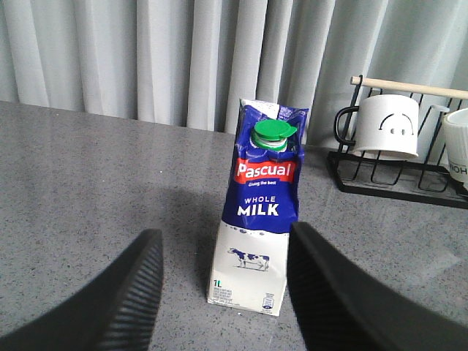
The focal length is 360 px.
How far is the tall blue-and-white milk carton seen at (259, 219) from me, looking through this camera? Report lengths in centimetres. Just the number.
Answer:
31.0
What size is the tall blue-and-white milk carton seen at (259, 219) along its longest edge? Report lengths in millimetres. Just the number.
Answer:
205
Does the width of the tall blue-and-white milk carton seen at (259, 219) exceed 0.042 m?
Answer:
Yep
